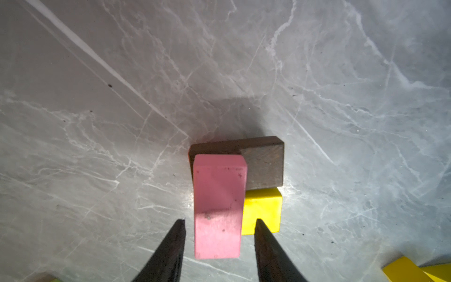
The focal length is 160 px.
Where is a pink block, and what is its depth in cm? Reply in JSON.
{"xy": [219, 171], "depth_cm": 8.4}
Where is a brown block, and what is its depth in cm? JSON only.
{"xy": [260, 150], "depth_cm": 9.8}
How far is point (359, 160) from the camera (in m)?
0.140
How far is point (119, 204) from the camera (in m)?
0.137
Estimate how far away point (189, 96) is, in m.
0.115
